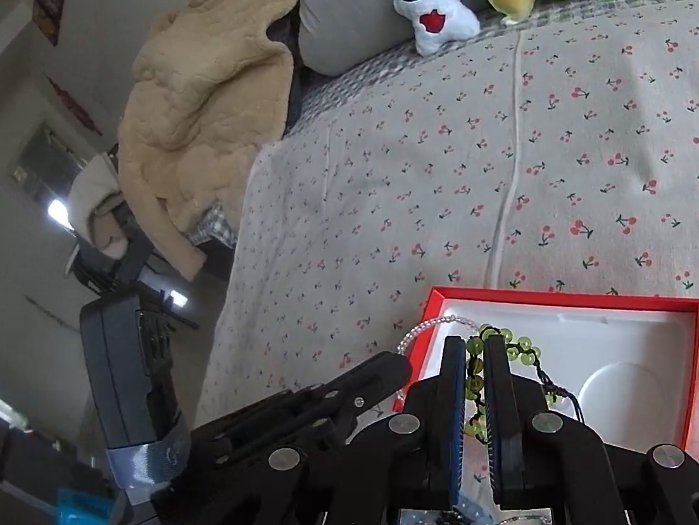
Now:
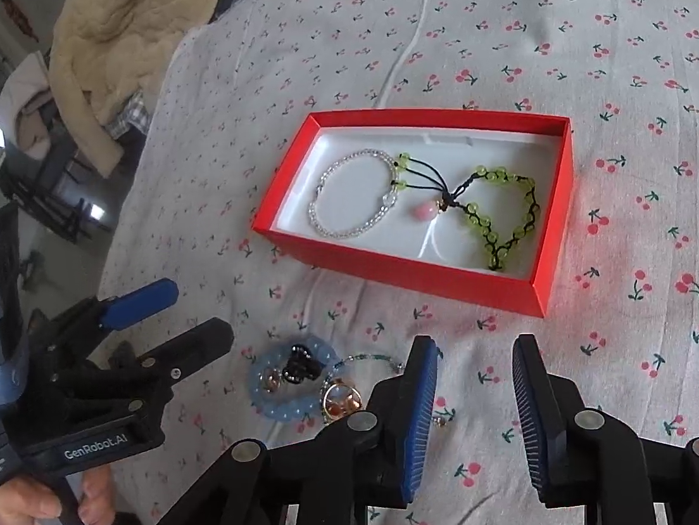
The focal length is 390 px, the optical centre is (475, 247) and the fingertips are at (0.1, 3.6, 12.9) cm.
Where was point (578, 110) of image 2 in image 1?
[696, 260]
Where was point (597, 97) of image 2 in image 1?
out of view
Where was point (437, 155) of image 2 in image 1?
[574, 333]
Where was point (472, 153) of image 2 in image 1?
[608, 331]
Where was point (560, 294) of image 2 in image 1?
[692, 449]
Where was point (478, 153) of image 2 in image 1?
[614, 331]
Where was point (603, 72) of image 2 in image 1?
out of view
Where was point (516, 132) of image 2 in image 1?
[649, 311]
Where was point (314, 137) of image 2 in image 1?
[441, 310]
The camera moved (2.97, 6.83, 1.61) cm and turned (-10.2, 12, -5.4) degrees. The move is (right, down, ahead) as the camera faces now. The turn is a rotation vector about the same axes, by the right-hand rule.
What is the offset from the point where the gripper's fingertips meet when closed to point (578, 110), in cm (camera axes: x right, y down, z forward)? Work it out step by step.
Match in image 1: (696, 260)
Lens distortion: too large to triangulate
Depth by eye ≈ 24.4 cm
Right of the camera ≈ 6.9 cm
Down from the camera ≈ -9.2 cm
Offset = (right, down, depth) - fingertips = (6.9, -9.2, 24.4) - (0.1, 3.6, 12.9) = (6.8, -12.8, 11.5) cm
Between the fingers? no
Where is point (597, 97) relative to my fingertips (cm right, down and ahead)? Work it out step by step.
Match in image 1: out of view, so can't triangulate
Depth by eye ≈ 24.2 cm
Right of the camera ≈ 8.3 cm
Down from the camera ≈ -10.2 cm
Offset = (right, down, depth) - fingertips = (8.3, -10.2, 24.2) - (0.1, 3.6, 12.9) = (8.2, -13.8, 11.3) cm
Between the fingers? no
